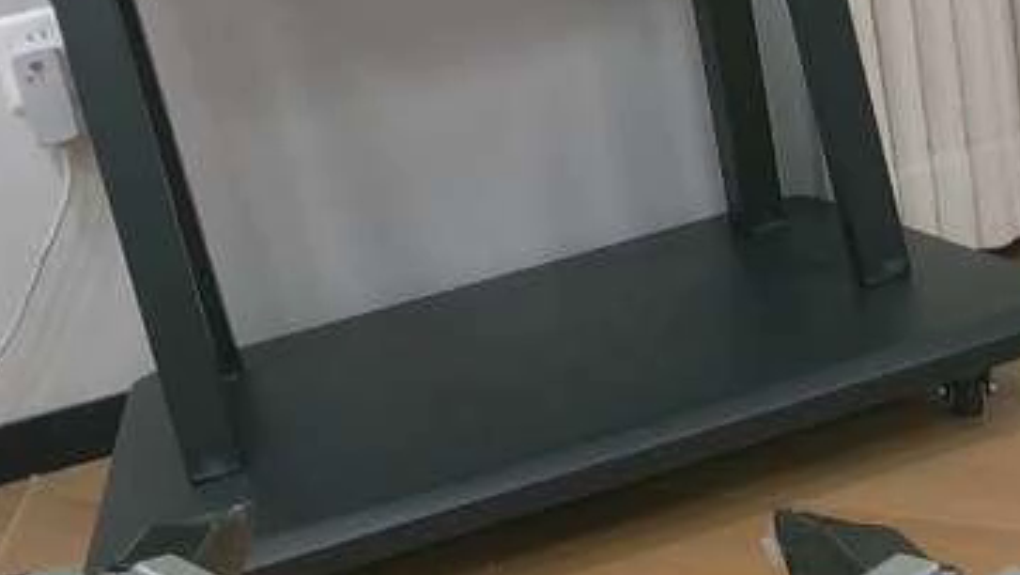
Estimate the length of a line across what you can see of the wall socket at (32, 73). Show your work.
Physical size ≈ 12.2 cm
Opposite edges: (19, 15), (49, 144)
Size in pixels = √((49 − 19)² + (144 − 15)²) = 132 px
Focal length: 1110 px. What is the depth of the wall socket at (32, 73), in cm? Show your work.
Distance from the camera = focal length × physical size ÷ size in pixels = 1110 × 12.2 ÷ 132 = 102.6 cm
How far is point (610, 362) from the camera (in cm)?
83.2
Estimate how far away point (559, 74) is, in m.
1.101
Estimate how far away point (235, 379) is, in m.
0.974
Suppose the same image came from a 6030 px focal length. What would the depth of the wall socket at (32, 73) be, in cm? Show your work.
Distance from the camera = focal length × physical size ÷ size in pixels = 6030 × 12.2 ÷ 132 = 557.3 cm
